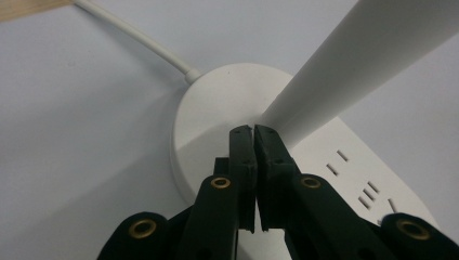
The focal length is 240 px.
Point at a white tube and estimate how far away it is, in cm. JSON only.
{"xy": [388, 33], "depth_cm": 5.4}
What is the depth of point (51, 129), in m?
0.124
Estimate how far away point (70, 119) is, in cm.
12.8
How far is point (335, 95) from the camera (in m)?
0.072
